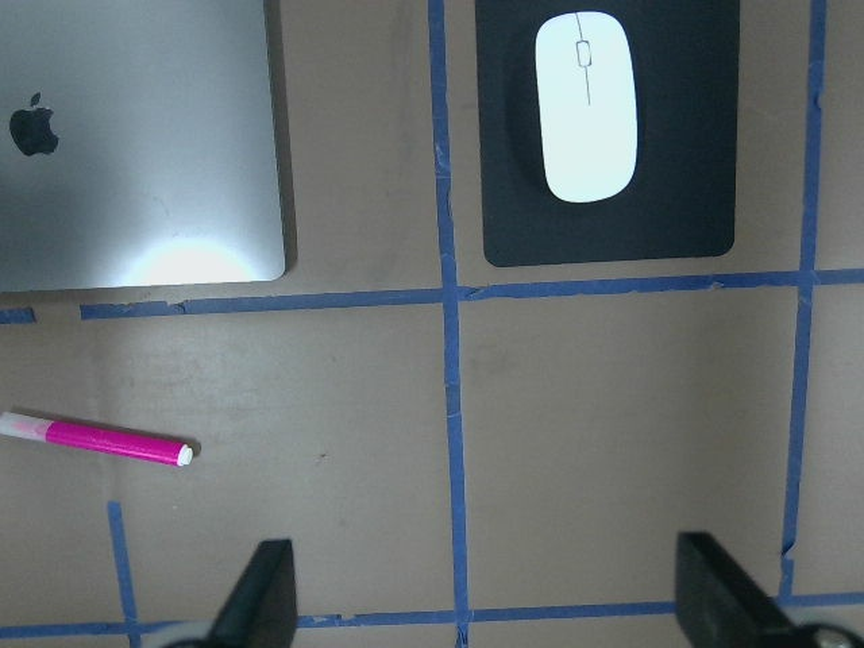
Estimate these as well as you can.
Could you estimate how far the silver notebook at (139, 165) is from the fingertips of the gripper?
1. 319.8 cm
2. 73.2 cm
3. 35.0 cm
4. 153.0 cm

3

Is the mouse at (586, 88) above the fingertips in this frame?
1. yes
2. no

1

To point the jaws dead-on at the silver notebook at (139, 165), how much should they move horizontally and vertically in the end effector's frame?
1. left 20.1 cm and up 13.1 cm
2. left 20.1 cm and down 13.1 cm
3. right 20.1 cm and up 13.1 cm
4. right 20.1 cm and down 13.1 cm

1

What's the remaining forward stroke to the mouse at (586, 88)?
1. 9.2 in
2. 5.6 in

1

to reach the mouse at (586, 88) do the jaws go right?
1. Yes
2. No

1

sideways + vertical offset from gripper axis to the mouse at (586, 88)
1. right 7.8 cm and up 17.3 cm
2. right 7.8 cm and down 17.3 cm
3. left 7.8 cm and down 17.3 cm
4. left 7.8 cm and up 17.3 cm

1

